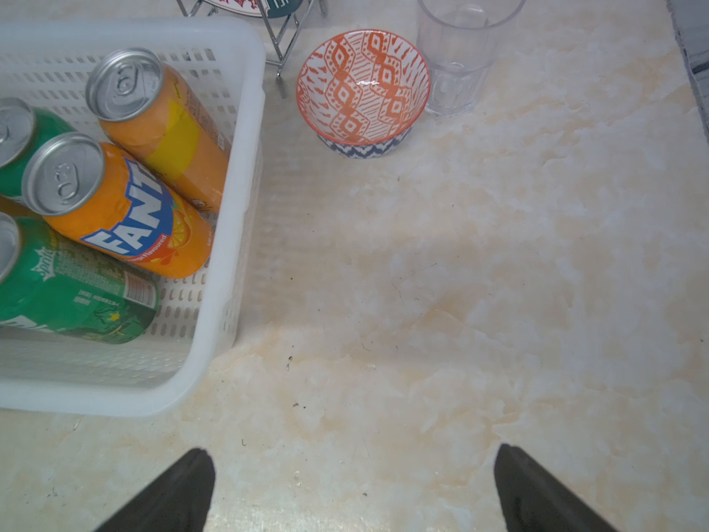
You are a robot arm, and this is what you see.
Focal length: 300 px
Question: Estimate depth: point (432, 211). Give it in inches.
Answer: 11.1 inches

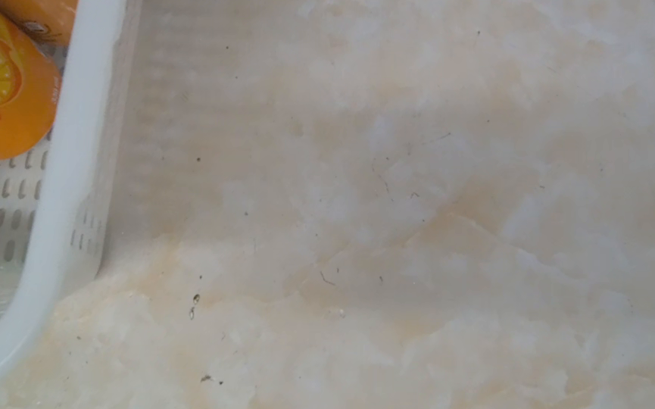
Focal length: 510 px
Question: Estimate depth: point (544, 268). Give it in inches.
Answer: 9.9 inches

